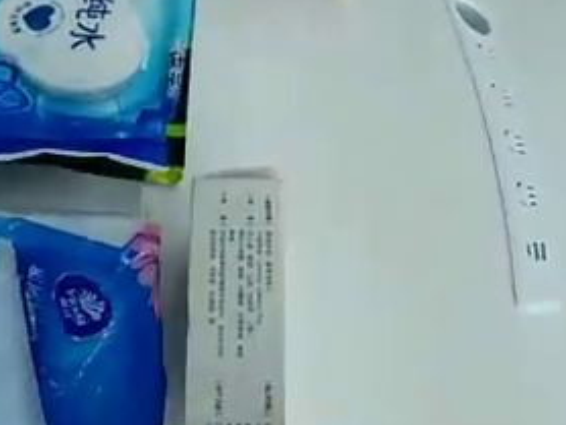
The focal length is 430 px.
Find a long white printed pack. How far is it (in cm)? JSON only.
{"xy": [235, 346], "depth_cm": 11.7}
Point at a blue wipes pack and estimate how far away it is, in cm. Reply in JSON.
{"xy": [66, 21], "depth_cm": 15.7}
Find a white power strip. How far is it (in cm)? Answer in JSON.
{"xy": [503, 173], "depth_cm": 25.8}
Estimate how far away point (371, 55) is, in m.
0.247
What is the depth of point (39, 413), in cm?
9.9
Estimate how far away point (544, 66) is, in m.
0.326
